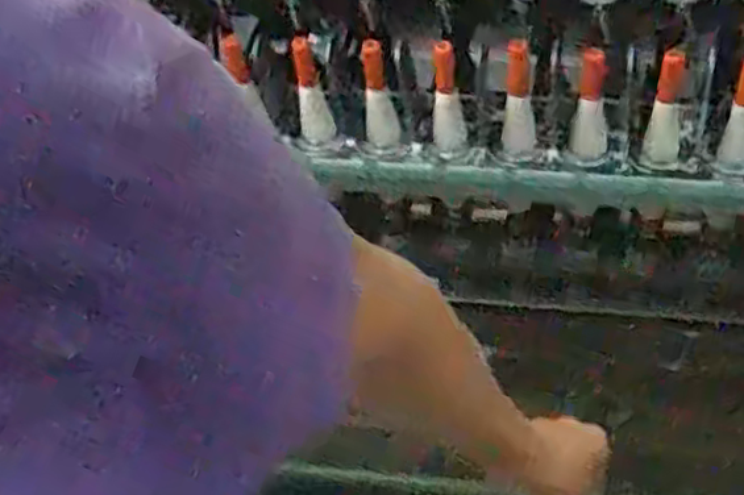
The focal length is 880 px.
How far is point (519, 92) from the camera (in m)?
0.809
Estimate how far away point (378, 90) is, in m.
0.815
